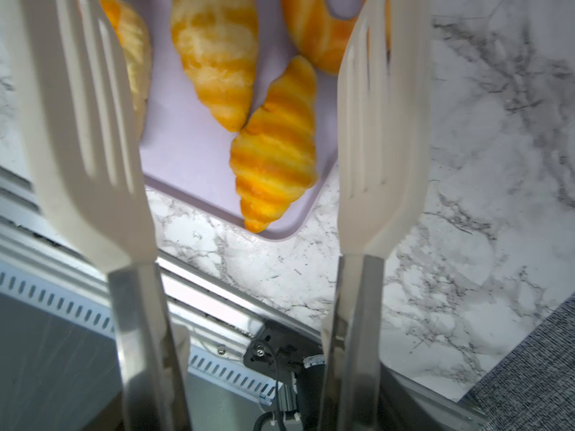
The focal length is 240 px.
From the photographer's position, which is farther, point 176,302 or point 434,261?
point 434,261

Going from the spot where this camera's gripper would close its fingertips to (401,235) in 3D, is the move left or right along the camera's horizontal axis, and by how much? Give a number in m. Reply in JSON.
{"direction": "right", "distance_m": 0.041}

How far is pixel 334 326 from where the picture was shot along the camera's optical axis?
2.94 inches

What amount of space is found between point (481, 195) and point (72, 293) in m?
0.478

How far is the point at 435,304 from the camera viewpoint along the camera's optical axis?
336 millimetres

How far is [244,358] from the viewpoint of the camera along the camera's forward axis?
1.033ft

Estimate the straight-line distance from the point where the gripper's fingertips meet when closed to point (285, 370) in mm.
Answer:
277

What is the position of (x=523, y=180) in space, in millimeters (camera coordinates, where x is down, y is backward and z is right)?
(-37, -292, 259)

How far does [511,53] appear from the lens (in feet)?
0.801

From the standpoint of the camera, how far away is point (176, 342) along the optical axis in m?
0.081

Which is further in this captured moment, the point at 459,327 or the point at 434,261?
the point at 459,327

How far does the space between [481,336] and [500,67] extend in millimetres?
318

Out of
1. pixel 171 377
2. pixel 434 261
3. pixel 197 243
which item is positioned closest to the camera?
pixel 171 377

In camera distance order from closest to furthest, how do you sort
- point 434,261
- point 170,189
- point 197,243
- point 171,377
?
point 171,377
point 170,189
point 197,243
point 434,261

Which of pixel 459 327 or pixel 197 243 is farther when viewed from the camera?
pixel 459 327

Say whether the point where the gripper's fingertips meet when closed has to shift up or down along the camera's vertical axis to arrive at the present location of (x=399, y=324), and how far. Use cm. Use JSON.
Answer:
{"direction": "down", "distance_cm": 8.7}

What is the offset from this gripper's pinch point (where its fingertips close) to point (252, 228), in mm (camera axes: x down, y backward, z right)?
(-35, -145, -26)

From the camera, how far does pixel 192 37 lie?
0.163 m

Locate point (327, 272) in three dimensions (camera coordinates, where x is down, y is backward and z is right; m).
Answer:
(0.063, -0.298, 0.046)

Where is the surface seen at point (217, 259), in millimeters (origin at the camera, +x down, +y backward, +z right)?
(47, -272, -82)

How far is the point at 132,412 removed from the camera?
0.053m

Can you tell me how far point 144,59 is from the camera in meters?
0.178

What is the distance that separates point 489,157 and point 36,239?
19.41 inches

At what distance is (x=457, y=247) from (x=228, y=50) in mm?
319

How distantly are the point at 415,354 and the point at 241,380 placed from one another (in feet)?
0.804

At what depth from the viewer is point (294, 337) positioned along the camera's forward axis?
1.043 ft

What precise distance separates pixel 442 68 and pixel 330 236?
0.187 meters
